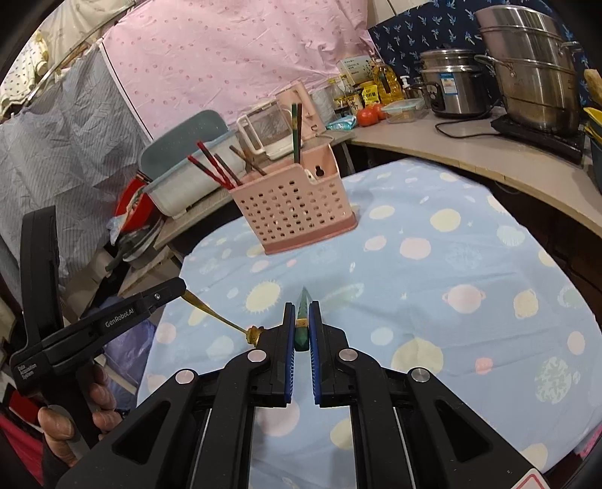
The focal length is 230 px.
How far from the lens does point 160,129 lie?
805 millimetres

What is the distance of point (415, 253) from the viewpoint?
0.303 m

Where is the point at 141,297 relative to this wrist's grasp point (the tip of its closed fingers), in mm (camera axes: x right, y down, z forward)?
(-114, -5, 4)

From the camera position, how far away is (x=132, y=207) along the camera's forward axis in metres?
0.792

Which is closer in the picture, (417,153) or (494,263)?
(494,263)

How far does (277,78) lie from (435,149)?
84.2cm

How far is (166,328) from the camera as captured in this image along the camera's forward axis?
0.385 metres

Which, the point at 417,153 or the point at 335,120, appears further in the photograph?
the point at 335,120

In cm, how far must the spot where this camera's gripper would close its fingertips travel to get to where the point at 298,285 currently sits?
22.6

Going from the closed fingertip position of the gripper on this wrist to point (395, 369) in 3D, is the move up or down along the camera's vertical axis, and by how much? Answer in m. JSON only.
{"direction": "down", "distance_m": 0.080}

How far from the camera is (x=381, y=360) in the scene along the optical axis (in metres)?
0.212

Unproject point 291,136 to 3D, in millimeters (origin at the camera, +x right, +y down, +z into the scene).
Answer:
(-46, -459, 836)

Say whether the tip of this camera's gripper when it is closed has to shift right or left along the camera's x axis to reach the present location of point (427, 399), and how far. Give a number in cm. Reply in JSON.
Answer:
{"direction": "right", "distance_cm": 3.4}

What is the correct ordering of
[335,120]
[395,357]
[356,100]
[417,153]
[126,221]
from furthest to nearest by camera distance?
1. [335,120]
2. [356,100]
3. [126,221]
4. [417,153]
5. [395,357]

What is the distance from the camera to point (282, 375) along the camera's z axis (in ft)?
0.224

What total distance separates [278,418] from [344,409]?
0.234 ft

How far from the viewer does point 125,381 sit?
743mm

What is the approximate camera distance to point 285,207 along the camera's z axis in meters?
0.390

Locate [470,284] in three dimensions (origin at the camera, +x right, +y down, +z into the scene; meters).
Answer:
(0.201, 0.038, 0.226)

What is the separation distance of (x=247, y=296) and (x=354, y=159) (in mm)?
735

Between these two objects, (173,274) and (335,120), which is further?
(335,120)

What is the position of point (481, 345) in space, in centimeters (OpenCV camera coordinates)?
(17.9, 9.3, 16.9)

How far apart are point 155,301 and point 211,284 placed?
0.303m

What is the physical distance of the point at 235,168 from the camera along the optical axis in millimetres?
794

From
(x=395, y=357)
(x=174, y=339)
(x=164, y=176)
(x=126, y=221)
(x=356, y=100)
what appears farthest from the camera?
(x=356, y=100)

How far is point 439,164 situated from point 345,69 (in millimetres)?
919

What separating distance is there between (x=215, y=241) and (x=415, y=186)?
1.720 feet
